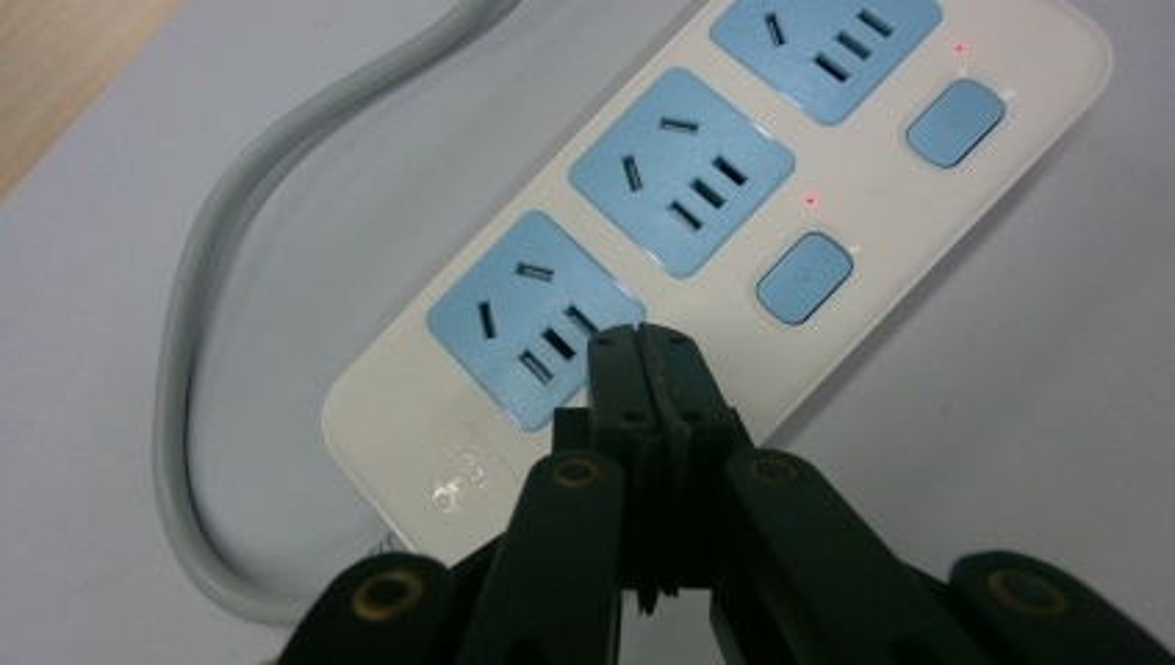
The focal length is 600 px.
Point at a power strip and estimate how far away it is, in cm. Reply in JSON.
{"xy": [810, 145], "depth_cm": 11.8}
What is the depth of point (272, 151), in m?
0.166
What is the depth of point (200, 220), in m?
0.163
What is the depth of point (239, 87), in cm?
18.0
